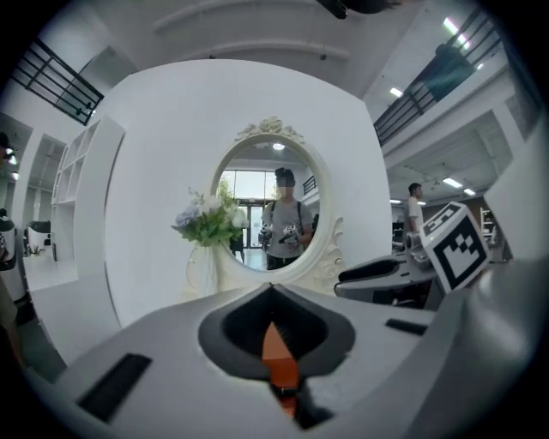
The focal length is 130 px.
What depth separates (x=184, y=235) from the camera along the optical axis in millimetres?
342

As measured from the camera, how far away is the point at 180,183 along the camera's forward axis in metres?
0.532

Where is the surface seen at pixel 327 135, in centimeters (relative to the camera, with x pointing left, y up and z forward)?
(-27.1, 42.6, 55.5)

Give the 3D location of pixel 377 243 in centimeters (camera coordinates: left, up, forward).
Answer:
(-52.9, -12.5, 55.2)

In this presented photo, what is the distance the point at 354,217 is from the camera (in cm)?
54.5

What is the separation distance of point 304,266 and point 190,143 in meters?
0.788

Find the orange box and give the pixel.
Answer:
[276,351]

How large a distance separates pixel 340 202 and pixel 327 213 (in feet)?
0.330

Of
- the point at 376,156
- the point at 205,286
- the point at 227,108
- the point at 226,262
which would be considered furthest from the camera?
the point at 376,156

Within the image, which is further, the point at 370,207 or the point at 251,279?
the point at 370,207

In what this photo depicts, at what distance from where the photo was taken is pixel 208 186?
0.471 m

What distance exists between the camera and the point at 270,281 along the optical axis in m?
0.465

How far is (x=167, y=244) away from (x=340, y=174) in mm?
884

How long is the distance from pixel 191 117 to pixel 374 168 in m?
1.059

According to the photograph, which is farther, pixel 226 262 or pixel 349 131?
pixel 349 131

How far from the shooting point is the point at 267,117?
1.723 ft

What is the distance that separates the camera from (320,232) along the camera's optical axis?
0.505 metres

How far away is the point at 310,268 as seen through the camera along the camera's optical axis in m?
0.477
